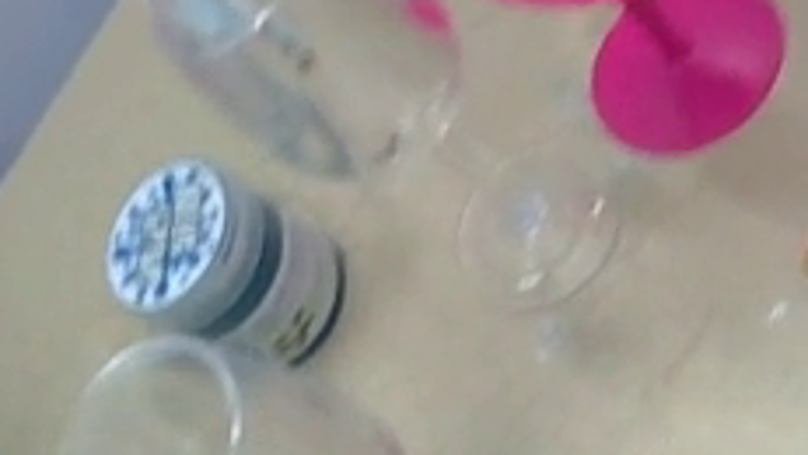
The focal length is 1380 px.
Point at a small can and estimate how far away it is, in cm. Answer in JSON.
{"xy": [208, 257], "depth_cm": 49.5}
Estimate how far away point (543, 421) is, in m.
0.483
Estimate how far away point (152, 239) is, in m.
0.514
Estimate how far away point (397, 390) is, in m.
0.522
